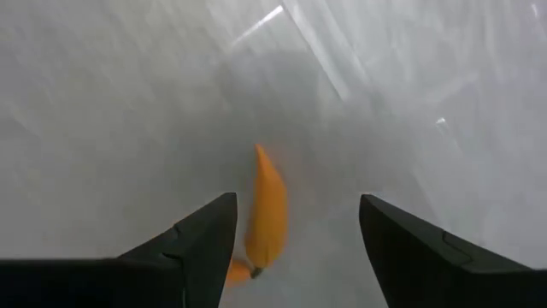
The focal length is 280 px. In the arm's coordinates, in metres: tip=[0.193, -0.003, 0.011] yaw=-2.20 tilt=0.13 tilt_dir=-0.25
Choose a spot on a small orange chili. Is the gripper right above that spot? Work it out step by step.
Small orange chili: pixel (267, 210)
Spot straight below the gripper: (299, 187)
Gap right in the image ≈ -0.013 m
Gap up in the image ≈ -0.007 m
Image right, in the arm's axes = (cos(yaw), sin(yaw)) = (cos(-2.20), sin(-2.20)) = (-0.589, -0.808)
Image up, in the arm's axes = (-sin(yaw), cos(yaw)) = (0.808, -0.589)
Move = gap right × image right + gap up × image up = -0.013 × (-0.589, -0.808) + (-0.007) × (0.808, -0.589) = (0.002, 0.015) m
Goal = tip + move = (0.193, -0.003) + (0.002, 0.015) = (0.195, 0.012) m
Length of the move = √(0.002² + 0.015²) = 0.015 m
Lined up (within 0.02 m)? 0.015 < 0.02, so yes
